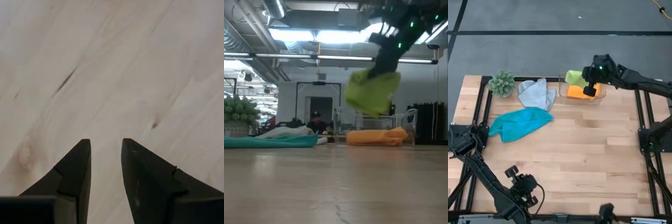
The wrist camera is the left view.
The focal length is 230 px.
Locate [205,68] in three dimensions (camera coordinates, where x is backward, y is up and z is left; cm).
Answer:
(-18.7, 3.3, -7.1)

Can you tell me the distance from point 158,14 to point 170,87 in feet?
0.216

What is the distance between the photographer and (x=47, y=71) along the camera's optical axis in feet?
0.710

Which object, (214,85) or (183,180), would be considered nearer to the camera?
(183,180)

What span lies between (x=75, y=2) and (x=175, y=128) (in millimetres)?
153

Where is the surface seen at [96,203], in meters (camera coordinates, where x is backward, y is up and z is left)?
(-0.184, -0.073, 0.013)

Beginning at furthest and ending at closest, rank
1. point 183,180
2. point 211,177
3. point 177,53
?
point 177,53, point 211,177, point 183,180

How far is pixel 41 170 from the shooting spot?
199mm

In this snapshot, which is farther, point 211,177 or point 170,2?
point 170,2

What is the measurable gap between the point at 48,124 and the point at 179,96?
0.113 m

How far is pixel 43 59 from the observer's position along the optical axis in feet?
0.721

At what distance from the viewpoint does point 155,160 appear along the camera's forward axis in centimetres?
8.4

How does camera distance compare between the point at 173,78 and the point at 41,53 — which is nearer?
the point at 173,78

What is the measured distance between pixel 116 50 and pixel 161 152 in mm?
94

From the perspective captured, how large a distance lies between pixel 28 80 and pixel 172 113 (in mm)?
136

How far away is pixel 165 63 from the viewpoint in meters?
0.195

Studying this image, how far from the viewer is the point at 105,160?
18.9 centimetres

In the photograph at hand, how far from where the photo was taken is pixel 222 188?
170 millimetres

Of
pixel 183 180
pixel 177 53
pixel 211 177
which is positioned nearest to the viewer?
pixel 183 180

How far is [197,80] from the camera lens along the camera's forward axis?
0.614 feet

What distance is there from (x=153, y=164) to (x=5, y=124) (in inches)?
7.12

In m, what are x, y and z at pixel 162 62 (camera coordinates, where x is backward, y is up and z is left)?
(-0.195, 0.041, -0.040)

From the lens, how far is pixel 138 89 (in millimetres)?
195
